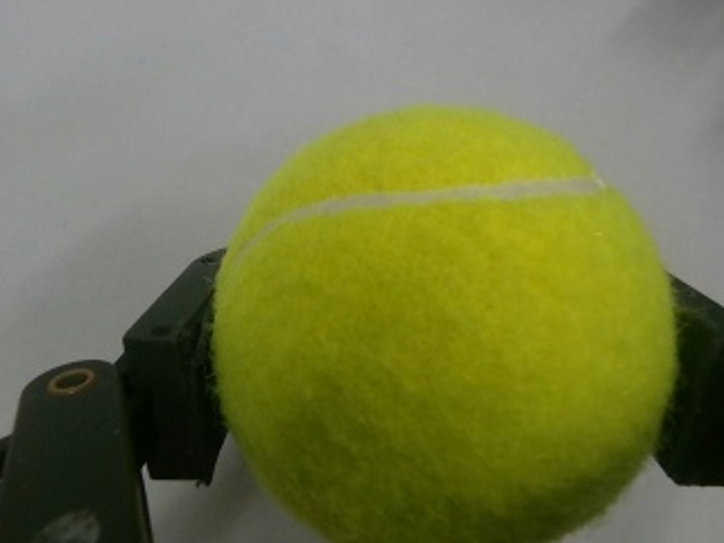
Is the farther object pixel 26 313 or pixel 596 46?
pixel 596 46

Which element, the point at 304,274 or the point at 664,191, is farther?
the point at 664,191

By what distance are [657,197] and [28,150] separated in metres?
0.209

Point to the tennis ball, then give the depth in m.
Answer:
(444, 329), 0.046 m

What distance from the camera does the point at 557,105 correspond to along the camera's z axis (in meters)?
0.187

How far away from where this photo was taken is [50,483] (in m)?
0.048

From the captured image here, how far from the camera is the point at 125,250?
13.5 centimetres

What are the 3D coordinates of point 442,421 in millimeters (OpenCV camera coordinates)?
(8, 14, 47)

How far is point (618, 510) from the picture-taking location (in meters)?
0.140

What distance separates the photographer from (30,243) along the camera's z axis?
130mm

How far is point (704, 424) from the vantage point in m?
0.074

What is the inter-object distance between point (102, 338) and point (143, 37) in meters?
0.098

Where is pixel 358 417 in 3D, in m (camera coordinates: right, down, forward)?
(0.000, 0.014, 0.048)

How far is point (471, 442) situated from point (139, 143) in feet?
0.447

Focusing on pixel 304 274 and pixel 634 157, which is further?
pixel 634 157

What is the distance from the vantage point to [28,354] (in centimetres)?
12.2

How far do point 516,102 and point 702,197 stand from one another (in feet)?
0.265

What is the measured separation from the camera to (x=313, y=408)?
50 mm
